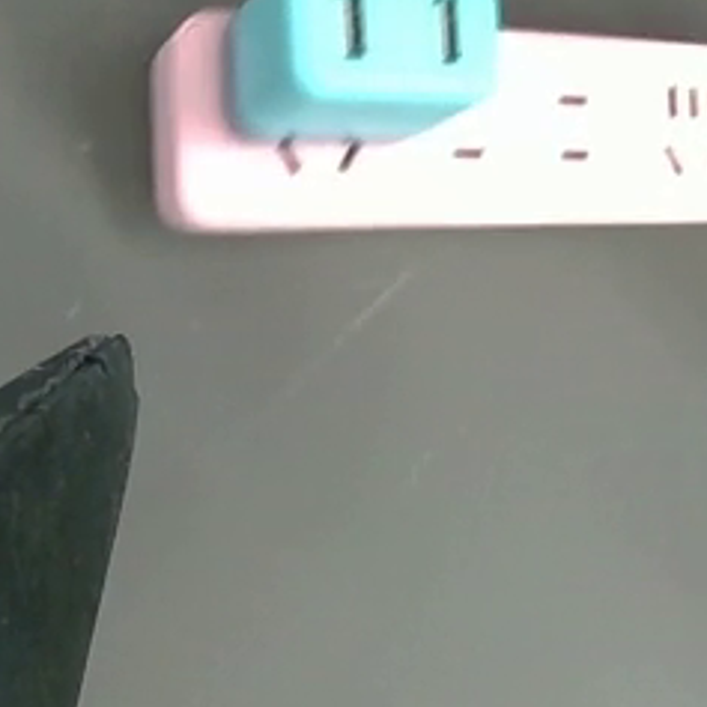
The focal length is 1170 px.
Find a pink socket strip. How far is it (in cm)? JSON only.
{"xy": [598, 129], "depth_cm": 27.4}
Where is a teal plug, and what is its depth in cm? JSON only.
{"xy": [359, 46], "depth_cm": 20.1}
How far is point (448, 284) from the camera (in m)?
0.285
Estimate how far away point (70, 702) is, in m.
0.126
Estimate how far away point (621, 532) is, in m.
0.299
